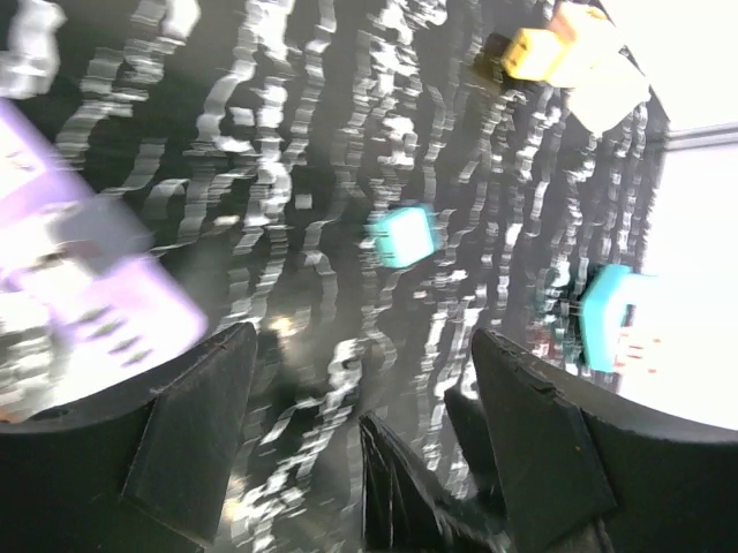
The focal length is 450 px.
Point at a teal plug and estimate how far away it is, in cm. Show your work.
Position in the image: (616, 288)
Opposite edges: (586, 361), (628, 267)
Size in the image = √((628 − 586)² + (361 − 267)²) = 103 px
Physical size ≈ 14.1 cm
Depth = focal length × physical size ÷ size in the image = 450 × 14.1 ÷ 103 = 61.6 cm
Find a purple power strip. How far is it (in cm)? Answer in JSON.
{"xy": [123, 313], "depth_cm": 22.6}
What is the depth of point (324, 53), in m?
0.325
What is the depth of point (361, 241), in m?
0.361
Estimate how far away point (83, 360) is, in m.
0.243
